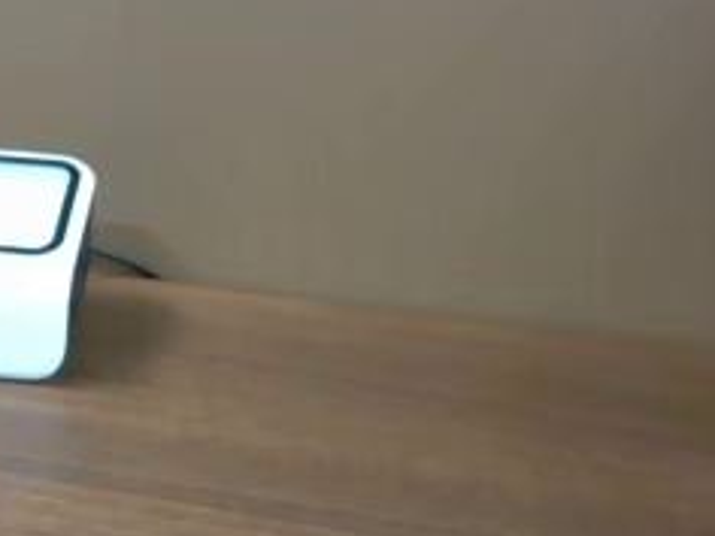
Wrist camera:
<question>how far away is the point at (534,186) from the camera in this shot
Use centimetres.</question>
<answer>62.2</answer>
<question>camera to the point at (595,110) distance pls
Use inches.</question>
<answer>23.9</answer>
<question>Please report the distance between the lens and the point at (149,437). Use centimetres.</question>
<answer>46.0</answer>
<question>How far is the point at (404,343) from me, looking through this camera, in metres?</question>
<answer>0.598</answer>
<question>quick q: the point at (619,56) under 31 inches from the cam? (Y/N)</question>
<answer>Y</answer>
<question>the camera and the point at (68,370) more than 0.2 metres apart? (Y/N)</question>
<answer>Y</answer>
